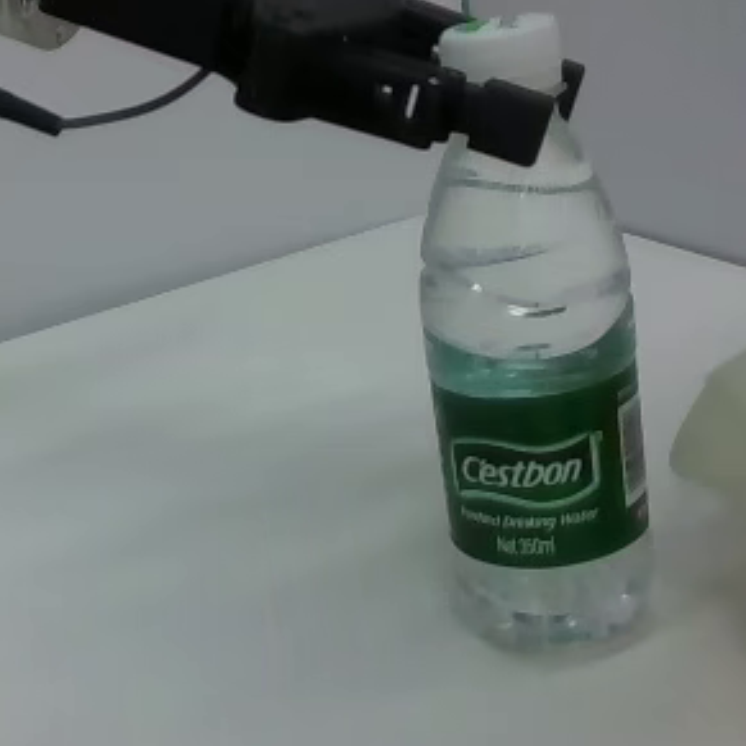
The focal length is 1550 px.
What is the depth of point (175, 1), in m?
0.416
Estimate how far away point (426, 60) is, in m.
0.407
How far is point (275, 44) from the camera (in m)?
0.392
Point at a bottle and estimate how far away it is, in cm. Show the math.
Location: (526, 280)
Opposite edges: (512, 164), (560, 646)
Apparent size = √((560 − 512)² + (646 − 164)²) = 484 px
True size ≈ 14.1 cm
Depth = focal length × true size / apparent size = 1550 × 14.1 / 484 = 45.2 cm
